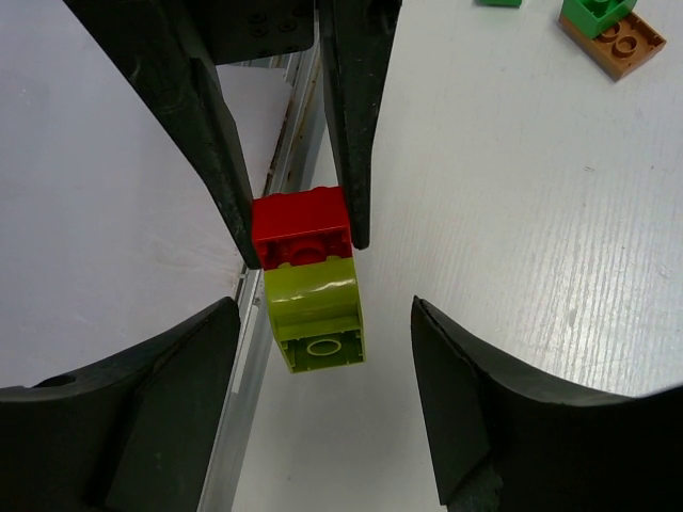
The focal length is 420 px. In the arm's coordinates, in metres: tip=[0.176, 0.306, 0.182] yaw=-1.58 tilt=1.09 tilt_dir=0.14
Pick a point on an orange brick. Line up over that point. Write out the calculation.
Orange brick: pixel (630, 43)
Where the gripper would land: (324, 308)
Gap right in the picture ≈ 0.166 m
Gap up in the picture ≈ 0.191 m
Picture right, in the arm's axes = (cos(yaw), sin(yaw)) = (cos(-1.58), sin(-1.58)) = (-0.009, -1.000)
Picture up, in the arm's axes = (-sin(yaw), cos(yaw)) = (1.000, -0.009)
Move = gap right · picture right + gap up · picture up = 0.166 · (-0.009, -1.000) + 0.191 · (1.000, -0.009) = (0.190, -0.168) m
Goal = tip + move = (0.176, 0.306) + (0.190, -0.168) = (0.366, 0.138) m
Distance to move = √(0.190² + (-0.168)²) = 0.254 m
Lined up to begin with (within 0.02 m)? 0.254 ≥ 0.02, so no
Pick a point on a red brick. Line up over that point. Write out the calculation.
Red brick: pixel (302, 227)
Where the gripper would land: (324, 308)
Gap right in the picture ≈ -0.002 m
Gap up in the picture ≈ 0.024 m
Picture right, in the arm's axes = (cos(yaw), sin(yaw)) = (cos(-1.58), sin(-1.58)) = (-0.009, -1.000)
Picture up, in the arm's axes = (-sin(yaw), cos(yaw)) = (1.000, -0.009)
Move = gap right · picture right + gap up · picture up = -0.002 · (-0.009, -1.000) + 0.024 · (1.000, -0.009) = (0.024, 0.002) m
Goal = tip + move = (0.176, 0.306) + (0.024, 0.002) = (0.200, 0.308) m
Distance to move = √(0.024² + 0.002²) = 0.024 m
Lined up to begin with (within 0.02 m)? 0.024 ≥ 0.02, so no
